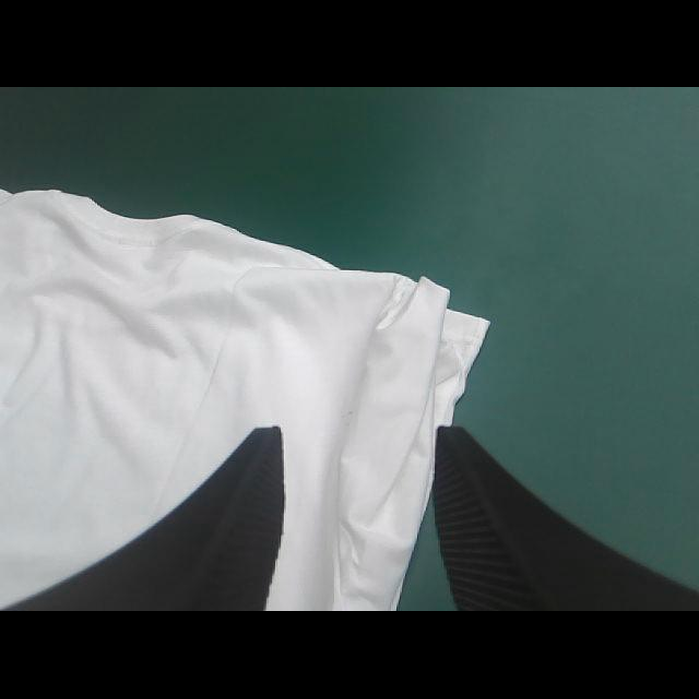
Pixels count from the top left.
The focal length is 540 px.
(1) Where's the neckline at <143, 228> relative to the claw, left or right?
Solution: The neckline at <143, 228>? left.
